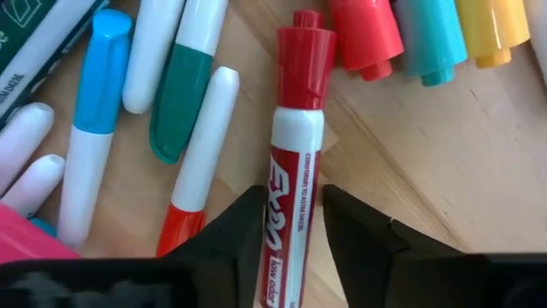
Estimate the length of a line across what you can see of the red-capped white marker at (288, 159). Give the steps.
Actual size ≈ 1.6 cm
Opposite edges: (270, 158), (320, 161)
Size in the image = √((320 - 270)² + (161 - 158)²) = 50 px
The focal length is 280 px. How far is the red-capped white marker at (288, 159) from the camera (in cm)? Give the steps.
Depth = focal length · actual size / size in the image = 280 · 1.6 / 50 = 9.0 cm
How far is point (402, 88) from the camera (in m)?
0.10
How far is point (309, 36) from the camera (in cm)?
7.6
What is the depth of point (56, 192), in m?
0.10
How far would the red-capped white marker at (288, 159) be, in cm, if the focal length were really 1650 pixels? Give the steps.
Depth = focal length · actual size / size in the image = 1650 · 1.6 / 50 = 52.8 cm
